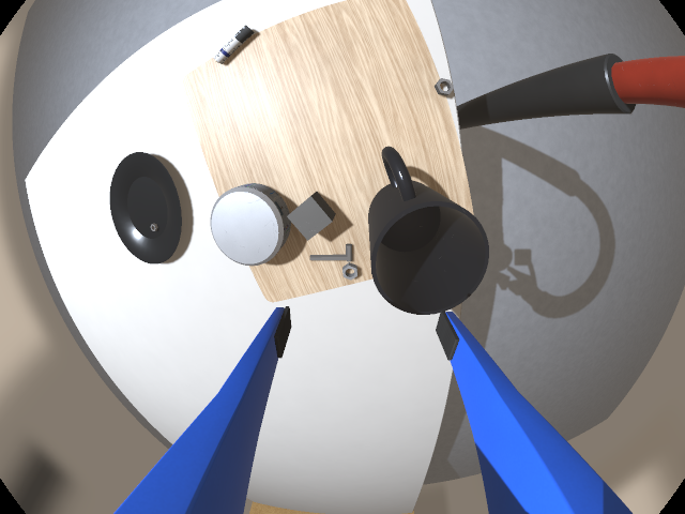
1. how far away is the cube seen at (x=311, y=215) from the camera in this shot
23.4cm
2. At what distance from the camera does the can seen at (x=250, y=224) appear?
23.8cm
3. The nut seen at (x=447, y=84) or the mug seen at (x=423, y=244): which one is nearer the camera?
the nut
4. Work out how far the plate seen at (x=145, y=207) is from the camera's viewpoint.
27.2cm
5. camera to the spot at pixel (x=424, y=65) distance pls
19.3cm
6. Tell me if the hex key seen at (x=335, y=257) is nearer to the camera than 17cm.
no
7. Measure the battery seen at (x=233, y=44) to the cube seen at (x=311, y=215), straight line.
20.9cm
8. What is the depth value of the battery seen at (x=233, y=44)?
18.2cm
